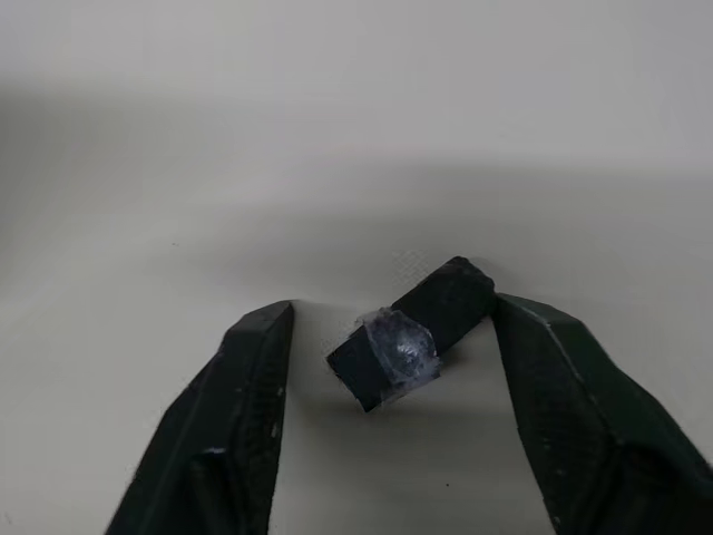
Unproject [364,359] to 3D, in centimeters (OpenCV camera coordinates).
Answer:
(0.3, 1.9, 9.0)

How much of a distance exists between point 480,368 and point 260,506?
2.15 inches

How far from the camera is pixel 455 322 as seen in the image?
0.091 metres

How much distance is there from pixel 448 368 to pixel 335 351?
1.05 inches

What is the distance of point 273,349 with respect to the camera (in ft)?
0.262

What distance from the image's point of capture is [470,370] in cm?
9.9

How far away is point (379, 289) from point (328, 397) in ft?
0.089

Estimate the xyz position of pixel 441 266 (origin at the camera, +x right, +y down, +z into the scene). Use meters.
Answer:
(0.020, 0.000, 0.097)

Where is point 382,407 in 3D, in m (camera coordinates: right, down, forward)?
(0.007, 0.031, 0.097)

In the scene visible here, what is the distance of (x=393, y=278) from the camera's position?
0.104 metres

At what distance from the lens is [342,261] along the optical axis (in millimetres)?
105

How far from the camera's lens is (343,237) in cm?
10.6

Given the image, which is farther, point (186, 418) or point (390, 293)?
point (390, 293)

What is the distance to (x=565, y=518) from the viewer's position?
0.068m

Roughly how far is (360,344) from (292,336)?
0.060 feet

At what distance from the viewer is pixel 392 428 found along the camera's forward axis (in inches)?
3.74

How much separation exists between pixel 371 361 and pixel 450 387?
0.021 m

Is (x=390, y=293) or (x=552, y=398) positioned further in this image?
(x=390, y=293)

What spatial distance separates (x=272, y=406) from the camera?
7.7 cm
